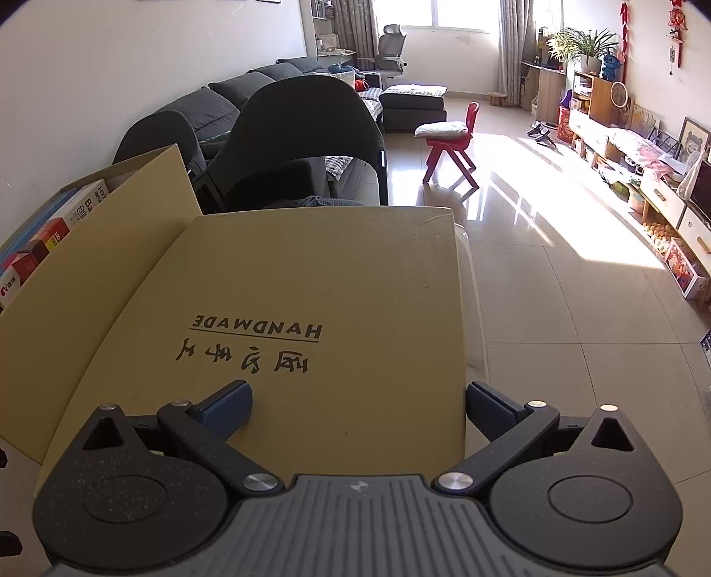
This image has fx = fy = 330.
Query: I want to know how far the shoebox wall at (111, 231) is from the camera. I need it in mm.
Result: 197 millimetres
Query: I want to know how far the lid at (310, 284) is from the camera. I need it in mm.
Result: 180 millimetres
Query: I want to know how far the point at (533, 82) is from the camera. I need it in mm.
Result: 2926 millimetres
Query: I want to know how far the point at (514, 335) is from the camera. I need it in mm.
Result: 1064 millimetres
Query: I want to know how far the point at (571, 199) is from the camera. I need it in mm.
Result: 1712 millimetres
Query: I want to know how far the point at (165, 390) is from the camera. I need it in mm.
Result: 141 millimetres
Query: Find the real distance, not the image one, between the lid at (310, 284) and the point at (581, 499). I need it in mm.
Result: 159 millimetres
